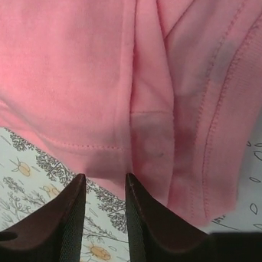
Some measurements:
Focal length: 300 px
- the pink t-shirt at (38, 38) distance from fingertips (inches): 2.8
